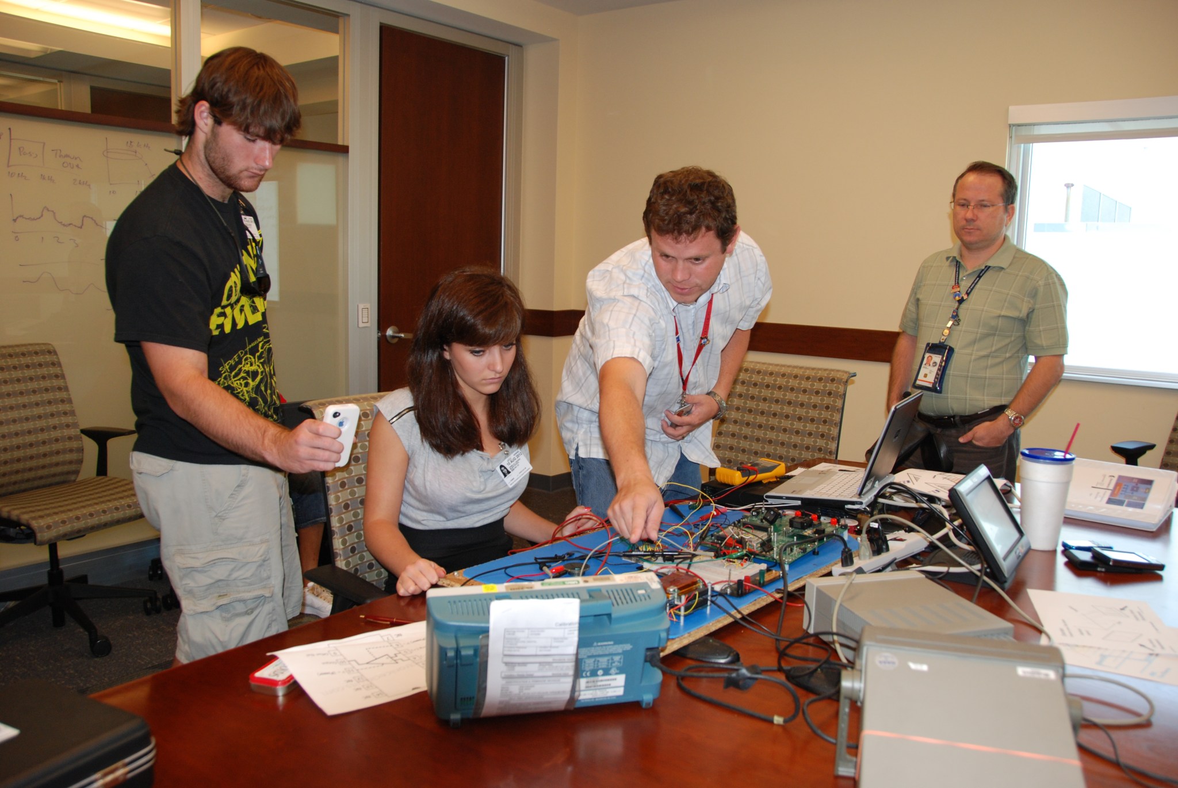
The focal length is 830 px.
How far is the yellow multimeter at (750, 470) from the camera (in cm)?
220.9
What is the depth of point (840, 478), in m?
1.955
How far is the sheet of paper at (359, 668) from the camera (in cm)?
118.5
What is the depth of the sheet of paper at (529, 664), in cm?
100.9
